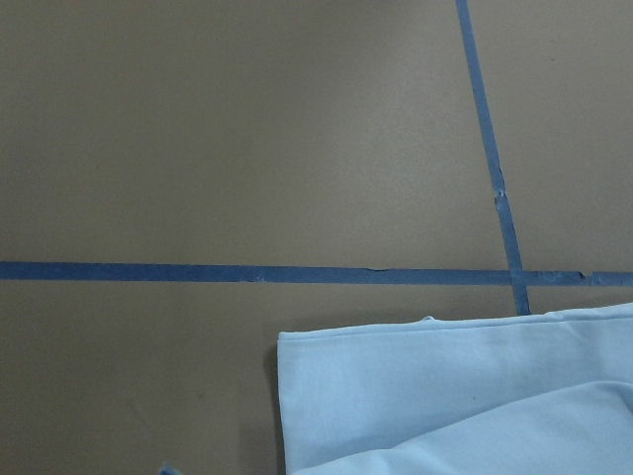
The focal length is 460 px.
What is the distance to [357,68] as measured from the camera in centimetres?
33.9

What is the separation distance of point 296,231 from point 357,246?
40 millimetres

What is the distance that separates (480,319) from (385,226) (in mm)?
82

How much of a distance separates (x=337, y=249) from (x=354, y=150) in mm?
74

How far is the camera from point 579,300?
0.999ft

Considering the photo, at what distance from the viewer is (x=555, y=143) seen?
347 millimetres

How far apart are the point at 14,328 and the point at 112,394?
6.2cm

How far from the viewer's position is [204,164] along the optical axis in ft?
0.955

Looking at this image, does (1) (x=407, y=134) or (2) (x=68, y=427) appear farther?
(1) (x=407, y=134)

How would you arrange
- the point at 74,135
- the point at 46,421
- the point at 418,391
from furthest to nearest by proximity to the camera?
1. the point at 74,135
2. the point at 418,391
3. the point at 46,421

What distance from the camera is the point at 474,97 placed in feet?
1.145

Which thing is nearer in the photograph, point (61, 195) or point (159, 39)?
point (61, 195)

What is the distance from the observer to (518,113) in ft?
1.153

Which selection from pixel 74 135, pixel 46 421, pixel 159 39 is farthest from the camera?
pixel 159 39

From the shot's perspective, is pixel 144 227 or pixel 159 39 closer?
pixel 144 227

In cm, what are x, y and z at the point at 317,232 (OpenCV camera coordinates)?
(0.1, -0.5, 28.8)

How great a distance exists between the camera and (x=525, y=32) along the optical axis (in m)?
0.384

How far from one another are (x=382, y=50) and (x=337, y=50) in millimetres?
35

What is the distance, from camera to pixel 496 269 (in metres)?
0.301

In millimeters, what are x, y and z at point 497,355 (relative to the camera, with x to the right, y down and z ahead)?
(109, 70, 278)

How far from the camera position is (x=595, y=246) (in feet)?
1.054

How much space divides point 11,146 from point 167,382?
0.170 metres

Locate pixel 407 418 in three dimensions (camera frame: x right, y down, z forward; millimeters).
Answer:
(51, 99, 256)
